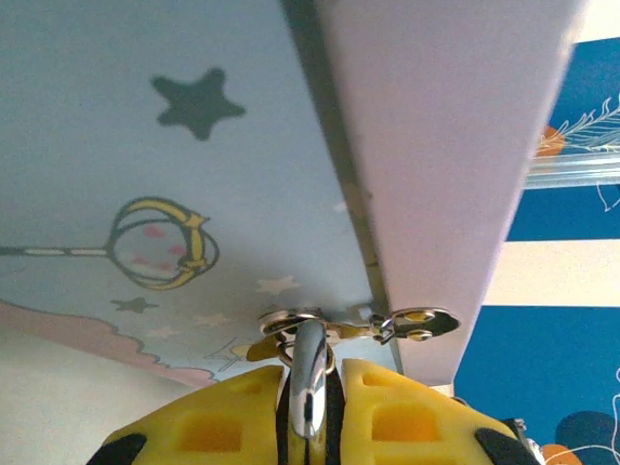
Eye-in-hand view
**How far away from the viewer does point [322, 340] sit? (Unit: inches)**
~3.0 in

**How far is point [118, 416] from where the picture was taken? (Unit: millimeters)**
~123 mm

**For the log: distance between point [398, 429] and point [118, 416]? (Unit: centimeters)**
~9.0 cm

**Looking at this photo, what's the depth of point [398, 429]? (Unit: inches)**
~2.8 in

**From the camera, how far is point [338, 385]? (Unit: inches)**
~3.2 in

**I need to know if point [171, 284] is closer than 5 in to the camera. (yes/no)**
yes

